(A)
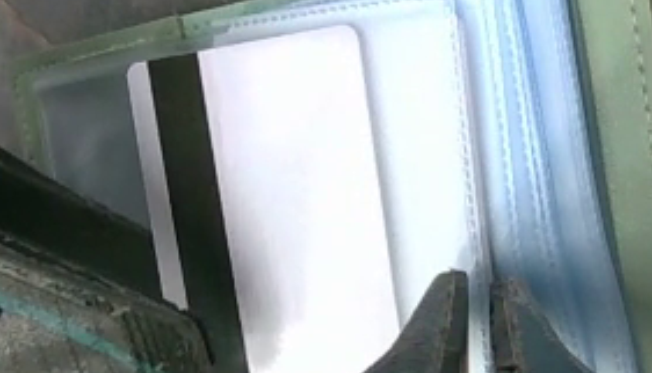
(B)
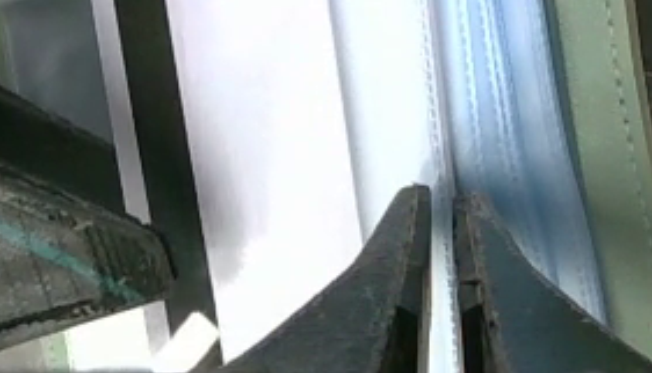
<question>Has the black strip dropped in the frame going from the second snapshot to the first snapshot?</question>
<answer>Yes</answer>
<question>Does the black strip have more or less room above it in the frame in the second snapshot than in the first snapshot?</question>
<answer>Less</answer>
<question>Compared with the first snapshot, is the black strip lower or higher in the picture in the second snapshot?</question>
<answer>Higher</answer>
